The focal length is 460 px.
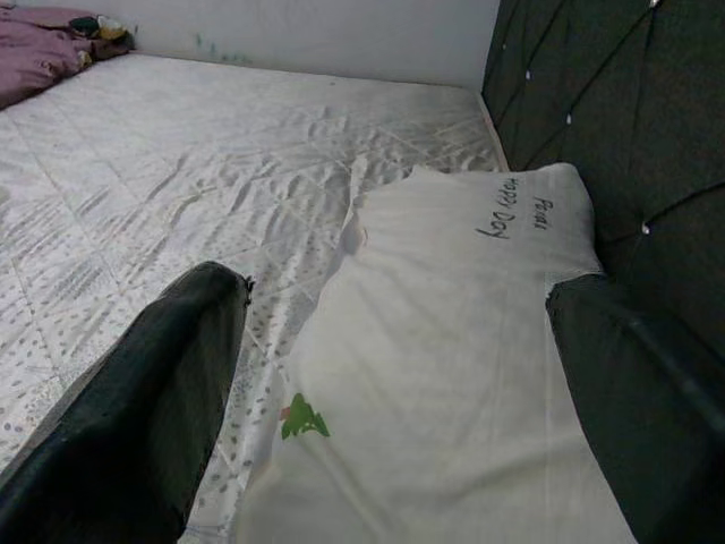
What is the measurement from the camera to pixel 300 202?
813mm

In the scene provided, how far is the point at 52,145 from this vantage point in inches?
35.89

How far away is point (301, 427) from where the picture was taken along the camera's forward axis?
0.339 meters

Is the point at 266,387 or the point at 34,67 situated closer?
the point at 266,387

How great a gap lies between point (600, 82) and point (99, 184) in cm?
81.0

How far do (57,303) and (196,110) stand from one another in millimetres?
672

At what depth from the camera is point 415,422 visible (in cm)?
31.4

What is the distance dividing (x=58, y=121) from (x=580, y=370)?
119.4cm

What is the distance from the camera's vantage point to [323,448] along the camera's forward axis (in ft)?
1.051

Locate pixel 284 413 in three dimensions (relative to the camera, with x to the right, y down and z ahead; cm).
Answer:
(-6.0, 11.1, 35.6)

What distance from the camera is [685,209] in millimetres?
422

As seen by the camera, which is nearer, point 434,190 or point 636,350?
point 636,350

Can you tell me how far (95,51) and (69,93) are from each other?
25.8cm

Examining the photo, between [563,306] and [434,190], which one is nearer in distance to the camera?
[563,306]

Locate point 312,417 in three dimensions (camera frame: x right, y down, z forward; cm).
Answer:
(-3.7, 11.0, 34.2)

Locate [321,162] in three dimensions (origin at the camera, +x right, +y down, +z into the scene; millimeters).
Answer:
(-84, -215, 938)

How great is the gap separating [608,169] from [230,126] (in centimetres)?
79.6

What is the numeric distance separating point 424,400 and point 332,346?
10.0cm

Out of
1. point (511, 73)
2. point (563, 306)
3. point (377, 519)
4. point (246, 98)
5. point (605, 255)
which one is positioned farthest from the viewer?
point (246, 98)

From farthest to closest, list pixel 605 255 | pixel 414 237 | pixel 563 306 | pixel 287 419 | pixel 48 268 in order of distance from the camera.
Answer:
pixel 48 268
pixel 605 255
pixel 414 237
pixel 287 419
pixel 563 306

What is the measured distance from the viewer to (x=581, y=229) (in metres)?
0.525

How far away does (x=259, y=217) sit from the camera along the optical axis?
768mm

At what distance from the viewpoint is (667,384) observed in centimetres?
6.6
